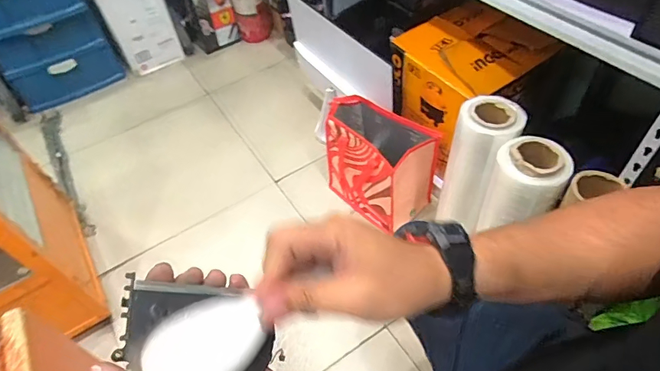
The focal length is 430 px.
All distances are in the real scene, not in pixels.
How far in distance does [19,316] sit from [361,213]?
3.391 ft

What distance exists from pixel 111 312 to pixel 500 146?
1.070 m

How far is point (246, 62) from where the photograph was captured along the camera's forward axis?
1.955m

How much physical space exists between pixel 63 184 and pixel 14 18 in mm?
664

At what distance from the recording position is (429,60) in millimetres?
1091

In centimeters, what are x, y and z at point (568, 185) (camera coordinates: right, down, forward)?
(42.7, 0.1, 76.2)

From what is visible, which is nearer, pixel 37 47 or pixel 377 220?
pixel 377 220

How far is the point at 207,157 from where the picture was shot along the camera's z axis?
1.585 metres

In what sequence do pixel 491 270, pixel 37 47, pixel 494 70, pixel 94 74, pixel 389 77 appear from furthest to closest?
pixel 94 74, pixel 37 47, pixel 389 77, pixel 494 70, pixel 491 270

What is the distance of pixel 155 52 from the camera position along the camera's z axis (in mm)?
1926

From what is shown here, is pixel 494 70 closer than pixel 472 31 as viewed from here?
Yes

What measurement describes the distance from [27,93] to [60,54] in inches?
9.37

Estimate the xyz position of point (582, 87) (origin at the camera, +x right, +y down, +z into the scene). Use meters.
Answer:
(0.712, -0.275, 1.200)

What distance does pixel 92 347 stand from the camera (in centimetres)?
108.9

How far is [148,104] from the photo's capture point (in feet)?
6.836

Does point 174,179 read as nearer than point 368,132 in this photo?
No

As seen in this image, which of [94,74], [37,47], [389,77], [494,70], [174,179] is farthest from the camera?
[94,74]

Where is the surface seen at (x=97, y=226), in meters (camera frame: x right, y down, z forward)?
(-0.758, 0.134, 1.387)

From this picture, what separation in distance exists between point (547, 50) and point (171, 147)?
1.272 m

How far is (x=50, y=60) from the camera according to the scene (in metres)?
1.781

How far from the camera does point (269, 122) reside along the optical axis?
1.688 m

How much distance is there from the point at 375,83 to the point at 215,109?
0.811m

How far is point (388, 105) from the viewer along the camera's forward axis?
121.5cm
